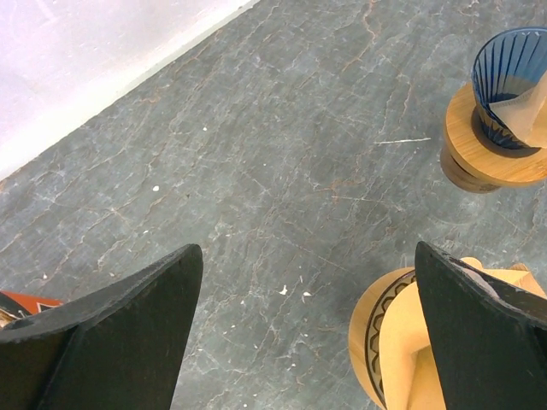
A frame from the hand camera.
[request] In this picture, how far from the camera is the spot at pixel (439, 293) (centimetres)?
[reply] 11.4
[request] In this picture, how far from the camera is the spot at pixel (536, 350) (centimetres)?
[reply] 6.4
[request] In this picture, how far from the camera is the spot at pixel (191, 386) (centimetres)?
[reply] 38.4
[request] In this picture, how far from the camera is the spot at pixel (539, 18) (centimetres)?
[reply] 47.9
